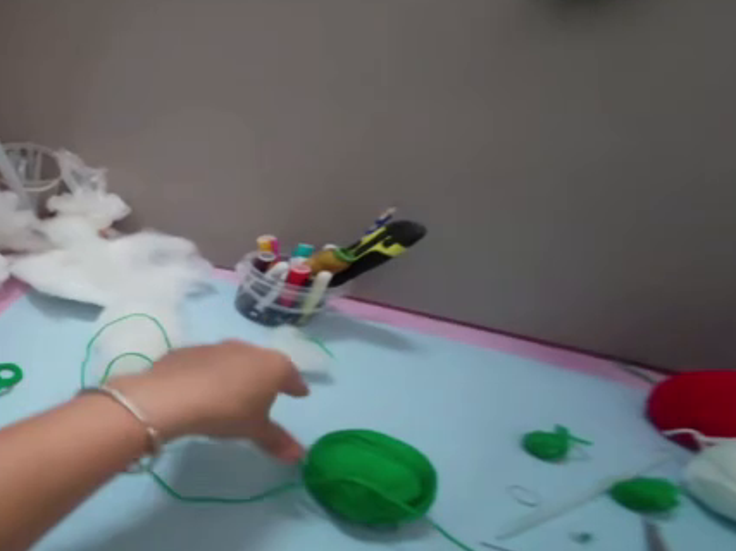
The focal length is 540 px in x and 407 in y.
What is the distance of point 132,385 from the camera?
243 millimetres

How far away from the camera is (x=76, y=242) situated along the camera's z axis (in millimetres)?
485

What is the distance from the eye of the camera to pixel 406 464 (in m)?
0.37

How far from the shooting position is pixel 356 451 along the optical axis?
0.37m

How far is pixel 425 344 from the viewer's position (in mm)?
617

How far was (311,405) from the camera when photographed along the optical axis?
1.570 ft

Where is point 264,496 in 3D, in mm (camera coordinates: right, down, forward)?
(-54, 193, 378)

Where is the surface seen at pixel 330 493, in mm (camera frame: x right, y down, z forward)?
(-16, 177, 372)

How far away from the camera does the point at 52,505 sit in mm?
185

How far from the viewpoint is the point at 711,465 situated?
0.55 m

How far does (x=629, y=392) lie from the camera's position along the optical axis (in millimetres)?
660

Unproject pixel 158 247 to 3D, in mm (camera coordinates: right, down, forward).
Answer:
(-181, -41, 547)
